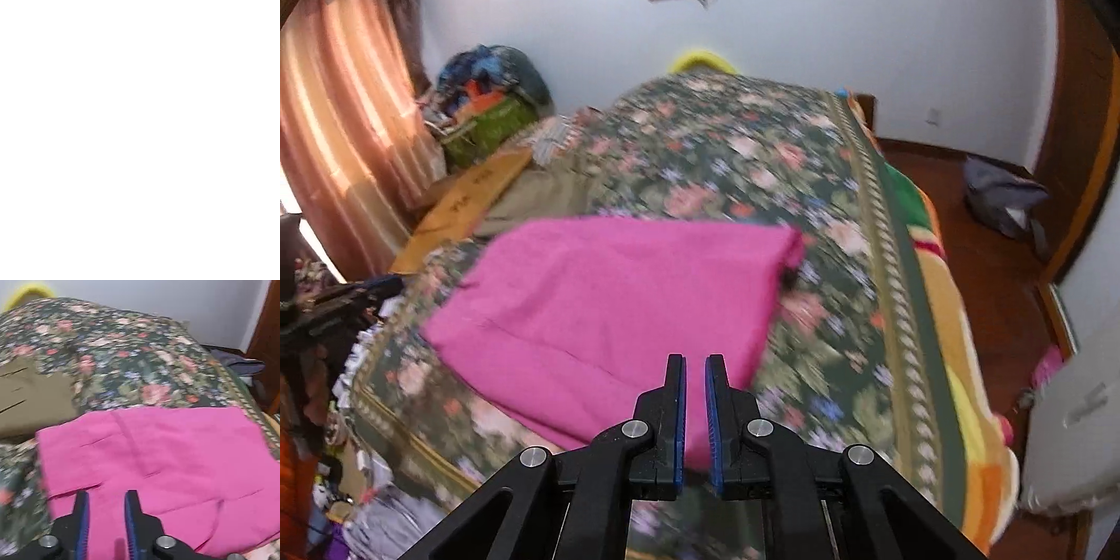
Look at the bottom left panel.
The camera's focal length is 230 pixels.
distance from the pink pants at (163, 453) to the spot at pixel (31, 424) (inches)? Answer in JSON.
Answer: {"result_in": 7.7}
So how far is the spot at pixel (200, 389) from the spot at pixel (84, 333) (inches)? Answer in JSON.
Answer: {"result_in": 13.8}
distance from camera to the pink pants at (163, 453) (inches)? Answer in JSON.
Answer: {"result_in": 9.3}
is the spot at pixel (187, 415) closer than 6.1 in to the camera
Answer in JSON.
Answer: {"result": false}
I'd like to know the distance between the spot at pixel (203, 280) and the spot at pixel (210, 319). Measure in inches. Answer in JSON.
Answer: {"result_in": 16.3}
Report the depth difference of the spot at pixel (203, 280) with respect to the spot at pixel (31, 424). Measure in inches. Answer in JSON.
Answer: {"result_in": 53.1}
Kindly provide the distance between the spot at pixel (187, 415) and the spot at pixel (165, 293). Measure in inches. Answer in JSON.
Answer: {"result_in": 65.1}
distance camera the spot at pixel (165, 293)
Measure in inches. Answer in JSON.
Answer: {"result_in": 64.7}
